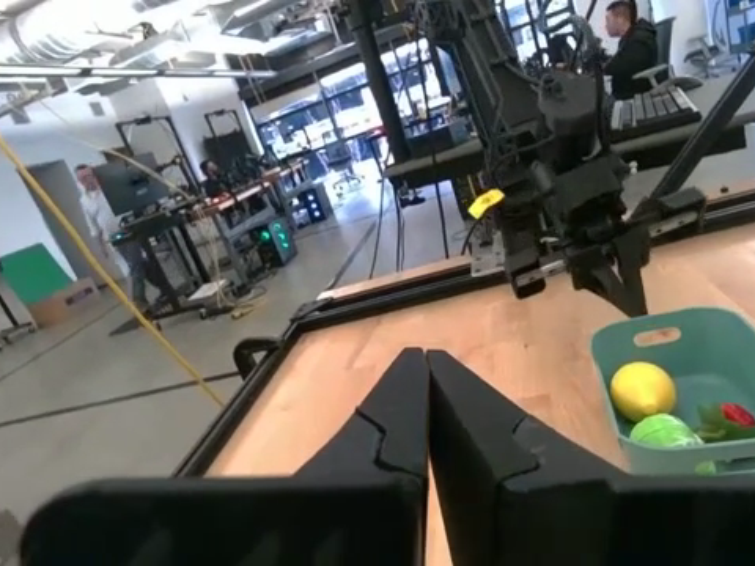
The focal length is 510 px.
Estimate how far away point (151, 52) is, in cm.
477.7
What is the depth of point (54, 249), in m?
5.632
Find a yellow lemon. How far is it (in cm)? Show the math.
Pixel: (642, 390)
Edges: (612, 399), (672, 380)
Size in the image = √((672 - 612)² + (399 - 380)²) = 63 px
Real size ≈ 4.1 cm
Distance from the camera = focal length × real size / size in the image = 510 × 4.1 / 63 = 33.2 cm
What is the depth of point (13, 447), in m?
3.134
